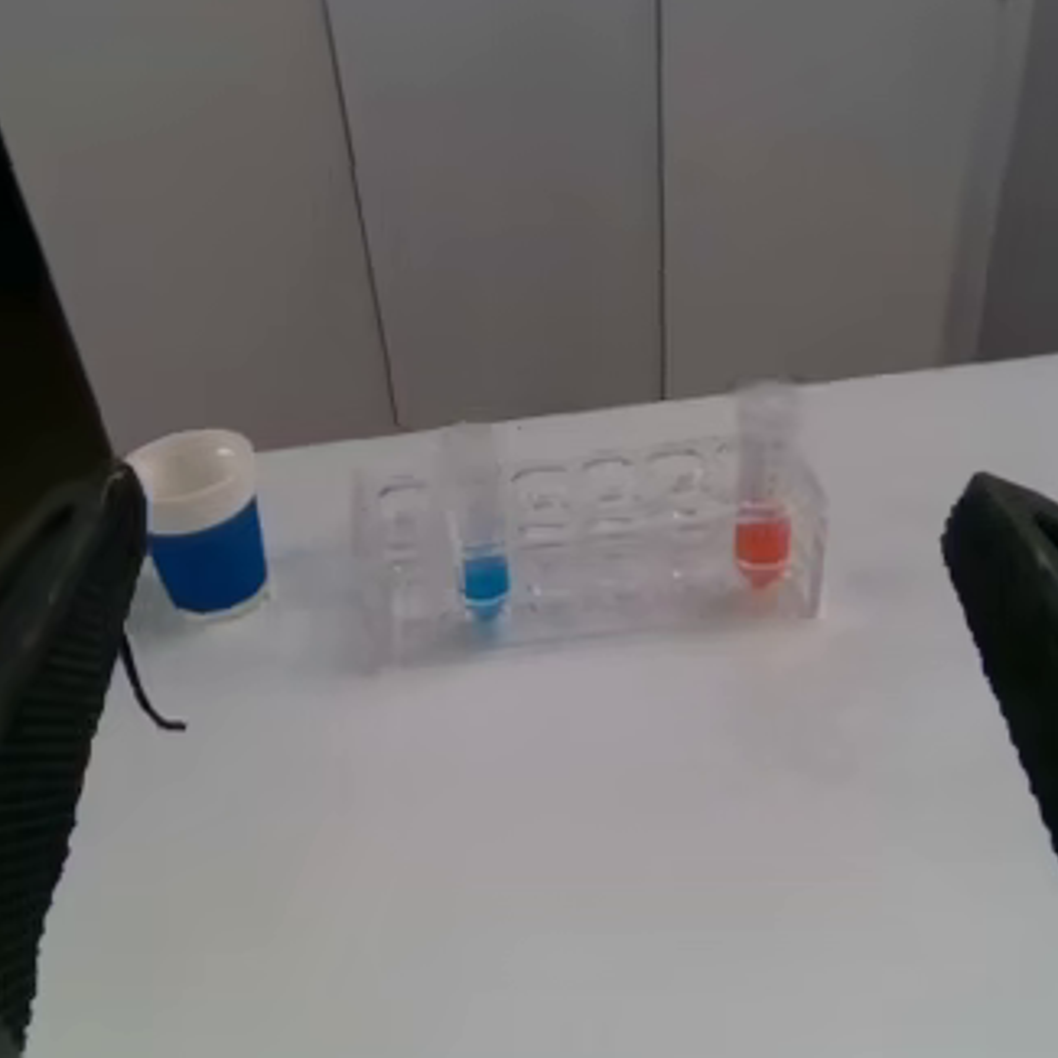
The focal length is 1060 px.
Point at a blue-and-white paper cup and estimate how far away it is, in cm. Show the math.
Pixel: (193, 467)
Endpoints: (186, 434), (227, 615)
Span in pixels = √((227 - 186)² + (615 - 434)²) = 186 px
Actual span ≈ 10.6 cm
Distance from the camera = focal length · actual span / span in pixels = 1060 · 10.6 / 186 = 60.4 cm
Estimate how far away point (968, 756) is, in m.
0.46
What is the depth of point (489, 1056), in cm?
38.5
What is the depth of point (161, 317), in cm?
134.5
